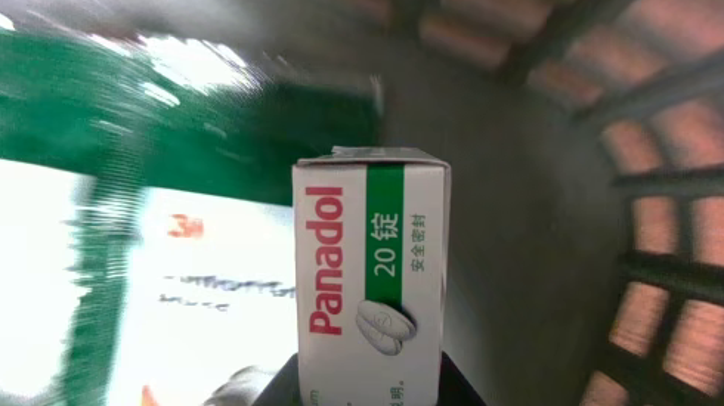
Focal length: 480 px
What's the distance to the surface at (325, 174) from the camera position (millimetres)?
67
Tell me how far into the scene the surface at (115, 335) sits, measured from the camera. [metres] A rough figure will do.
0.15
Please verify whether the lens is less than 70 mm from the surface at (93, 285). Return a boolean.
False
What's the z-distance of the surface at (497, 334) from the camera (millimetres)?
160
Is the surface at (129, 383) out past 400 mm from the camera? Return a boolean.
False
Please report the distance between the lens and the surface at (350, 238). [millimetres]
68
